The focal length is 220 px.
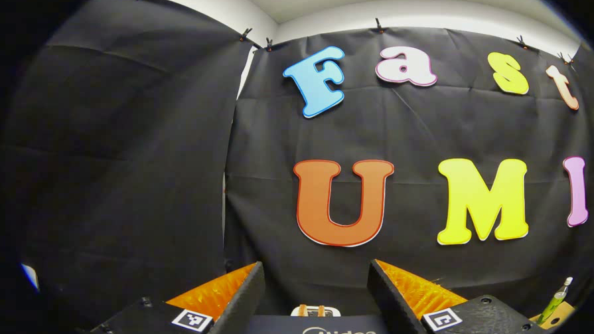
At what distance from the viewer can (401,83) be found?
63.9 cm

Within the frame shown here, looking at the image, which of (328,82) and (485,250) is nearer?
(485,250)

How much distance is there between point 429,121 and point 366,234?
1.530 ft

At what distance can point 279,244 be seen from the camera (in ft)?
2.130

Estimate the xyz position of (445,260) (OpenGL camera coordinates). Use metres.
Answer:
(0.430, -0.313, -0.449)

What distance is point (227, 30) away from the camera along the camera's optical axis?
0.765m

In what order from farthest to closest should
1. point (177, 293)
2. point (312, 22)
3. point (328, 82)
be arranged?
1. point (312, 22)
2. point (328, 82)
3. point (177, 293)

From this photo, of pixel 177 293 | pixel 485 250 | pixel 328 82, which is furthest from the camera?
pixel 328 82

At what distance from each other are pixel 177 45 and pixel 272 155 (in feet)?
2.166

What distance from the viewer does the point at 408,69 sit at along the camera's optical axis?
630mm

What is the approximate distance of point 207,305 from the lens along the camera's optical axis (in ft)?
0.272

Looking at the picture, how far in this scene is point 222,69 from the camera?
2.534 ft

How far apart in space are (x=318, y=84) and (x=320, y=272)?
2.520 feet

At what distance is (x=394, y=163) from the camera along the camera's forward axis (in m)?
0.602

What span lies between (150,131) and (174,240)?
0.409 meters

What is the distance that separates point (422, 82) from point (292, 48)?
0.626m

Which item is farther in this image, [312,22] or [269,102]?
[312,22]

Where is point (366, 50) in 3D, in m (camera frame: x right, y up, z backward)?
(0.271, 0.565, -0.723)

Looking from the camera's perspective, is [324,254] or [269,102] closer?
[324,254]

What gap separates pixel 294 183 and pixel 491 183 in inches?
26.11

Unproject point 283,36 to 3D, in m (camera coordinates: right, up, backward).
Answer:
(-0.163, 1.336, -1.563)

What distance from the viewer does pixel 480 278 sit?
36.3cm

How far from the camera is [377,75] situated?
26.65 inches
